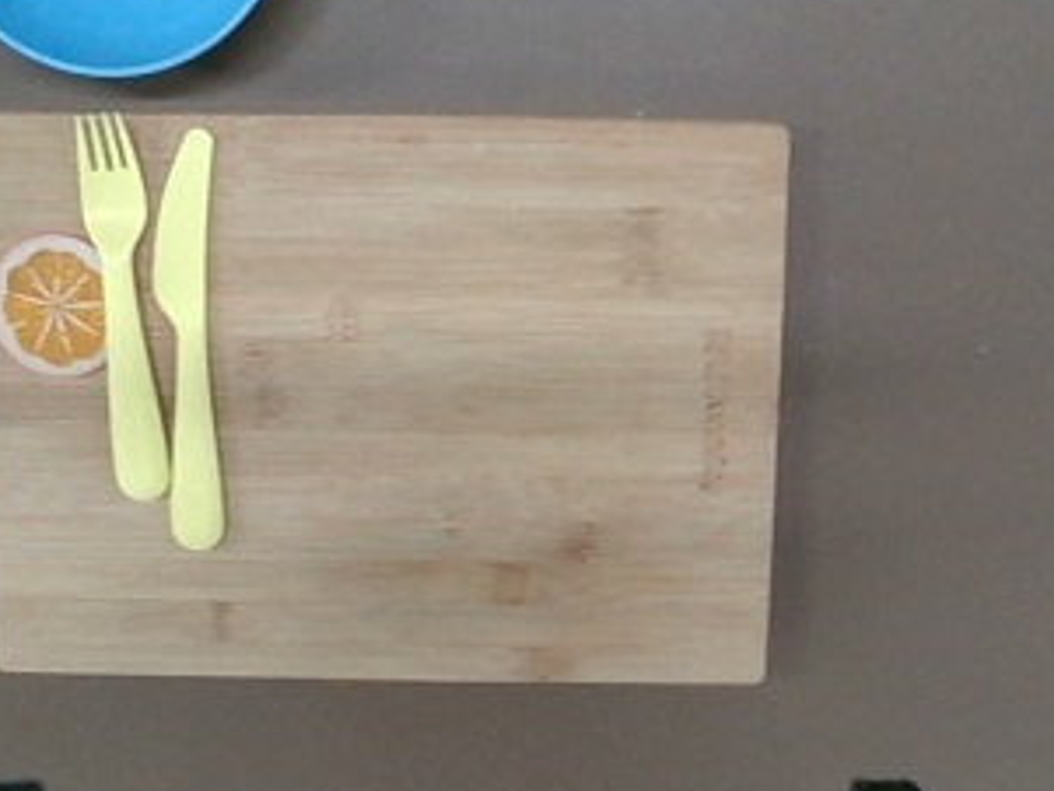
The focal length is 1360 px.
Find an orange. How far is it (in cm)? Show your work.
Location: (47, 292)
Endpoints: (47, 236), (47, 372)
Apparent size = 372 - 236 = 136 px
Real size: about 5.6 cm
Distance = focal length * real size / apparent size = 1360 * 5.6 / 136 = 56.0 cm
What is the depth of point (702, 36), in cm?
55.1
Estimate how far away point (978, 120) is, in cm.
55.6
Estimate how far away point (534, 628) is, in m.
0.57
